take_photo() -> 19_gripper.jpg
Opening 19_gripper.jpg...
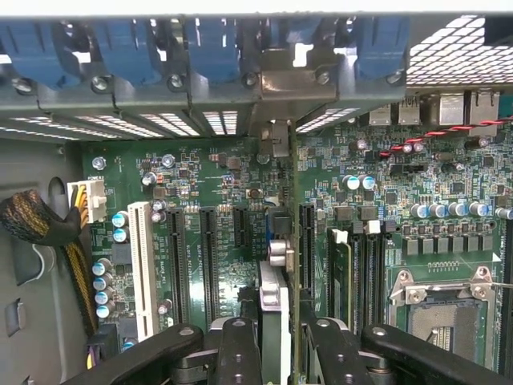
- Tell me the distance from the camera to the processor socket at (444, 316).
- about 21.5 cm
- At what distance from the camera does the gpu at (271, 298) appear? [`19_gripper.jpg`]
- about 12.8 cm
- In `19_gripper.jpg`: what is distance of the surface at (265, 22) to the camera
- about 8.0 cm
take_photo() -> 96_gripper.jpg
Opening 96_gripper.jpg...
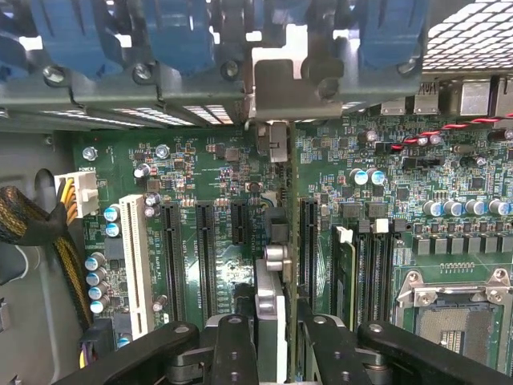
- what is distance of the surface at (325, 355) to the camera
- about 8.3 cm
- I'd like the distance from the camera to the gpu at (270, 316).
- about 11.9 cm
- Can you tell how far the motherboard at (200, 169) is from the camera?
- about 18.5 cm
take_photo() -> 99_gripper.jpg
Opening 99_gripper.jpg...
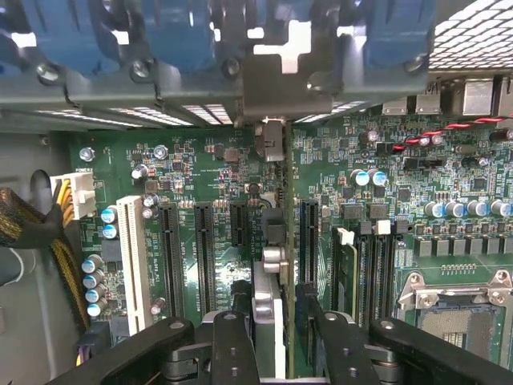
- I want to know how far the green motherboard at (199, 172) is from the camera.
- about 18.3 cm
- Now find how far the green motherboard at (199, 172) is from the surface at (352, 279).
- about 10.2 cm
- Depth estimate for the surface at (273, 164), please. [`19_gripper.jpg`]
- about 20.0 cm
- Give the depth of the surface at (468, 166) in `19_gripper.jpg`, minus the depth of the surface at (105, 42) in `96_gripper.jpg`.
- 14.6 cm
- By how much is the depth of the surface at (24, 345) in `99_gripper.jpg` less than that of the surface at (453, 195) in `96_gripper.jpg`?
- 4.1 cm
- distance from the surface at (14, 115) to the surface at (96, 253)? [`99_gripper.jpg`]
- about 11.8 cm
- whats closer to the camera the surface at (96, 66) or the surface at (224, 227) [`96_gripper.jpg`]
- the surface at (96, 66)
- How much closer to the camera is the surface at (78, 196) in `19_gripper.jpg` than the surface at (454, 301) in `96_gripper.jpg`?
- 3.4 cm
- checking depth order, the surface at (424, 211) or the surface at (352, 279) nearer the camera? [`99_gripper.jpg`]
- the surface at (352, 279)
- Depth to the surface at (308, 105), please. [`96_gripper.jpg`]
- about 7.8 cm
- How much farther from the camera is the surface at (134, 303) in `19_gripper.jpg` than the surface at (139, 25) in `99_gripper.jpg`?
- 13.6 cm
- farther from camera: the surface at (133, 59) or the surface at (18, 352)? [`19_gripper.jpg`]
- the surface at (18, 352)
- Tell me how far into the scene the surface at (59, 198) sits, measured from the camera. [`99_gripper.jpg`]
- about 15.0 cm
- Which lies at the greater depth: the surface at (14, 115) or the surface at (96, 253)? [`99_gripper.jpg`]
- the surface at (96, 253)
